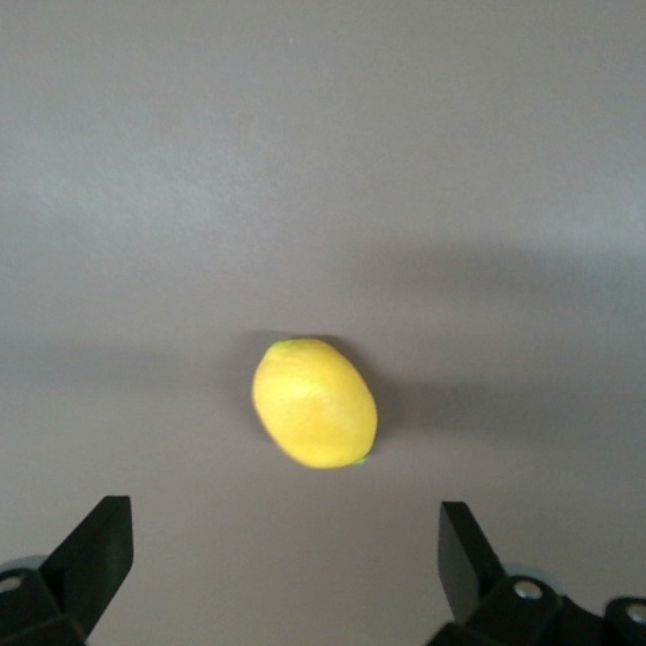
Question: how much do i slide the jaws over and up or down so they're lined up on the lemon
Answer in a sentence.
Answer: Lining up the fingers on the lemon means moving them 8 mm right and 9 mm up.

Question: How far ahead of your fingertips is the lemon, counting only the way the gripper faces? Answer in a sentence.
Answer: Counting only the direction the gripper points, the lemon is ahead of the jaw tips by 131 mm.

